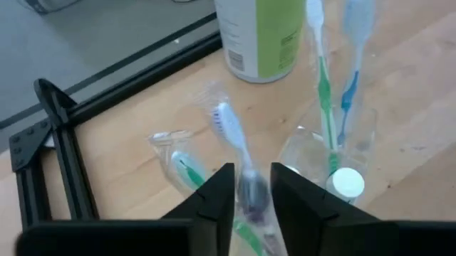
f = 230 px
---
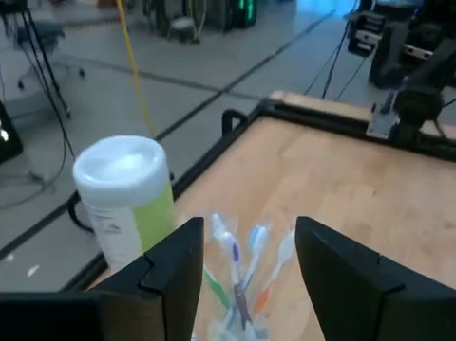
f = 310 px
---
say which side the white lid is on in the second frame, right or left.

Left.

